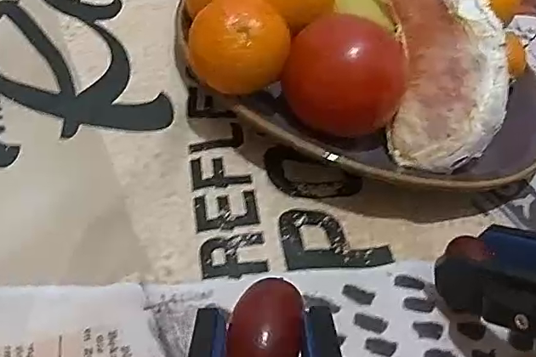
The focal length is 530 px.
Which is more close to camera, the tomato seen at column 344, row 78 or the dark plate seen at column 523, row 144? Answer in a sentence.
It's the tomato.
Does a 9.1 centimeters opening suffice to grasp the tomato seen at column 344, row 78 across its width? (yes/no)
yes
